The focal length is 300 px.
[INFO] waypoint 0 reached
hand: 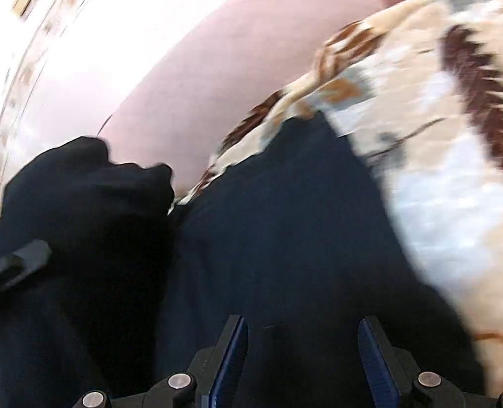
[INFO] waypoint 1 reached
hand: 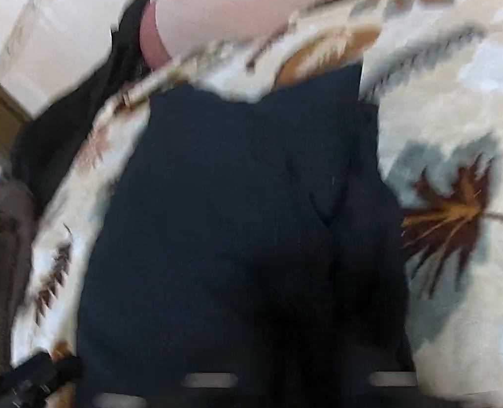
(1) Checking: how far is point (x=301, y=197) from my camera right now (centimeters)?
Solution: 16.7
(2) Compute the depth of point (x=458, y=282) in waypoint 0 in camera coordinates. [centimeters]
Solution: 11.4
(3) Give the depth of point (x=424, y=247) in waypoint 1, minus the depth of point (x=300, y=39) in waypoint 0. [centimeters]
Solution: -20.7
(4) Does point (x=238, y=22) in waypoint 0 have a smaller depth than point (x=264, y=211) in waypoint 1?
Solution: No.
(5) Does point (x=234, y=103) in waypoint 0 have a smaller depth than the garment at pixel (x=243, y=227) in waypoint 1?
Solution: No.
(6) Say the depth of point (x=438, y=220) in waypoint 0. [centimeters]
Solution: 14.3
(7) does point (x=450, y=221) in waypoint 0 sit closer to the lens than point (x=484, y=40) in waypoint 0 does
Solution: Yes.
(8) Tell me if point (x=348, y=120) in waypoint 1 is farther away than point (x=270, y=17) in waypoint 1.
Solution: No.
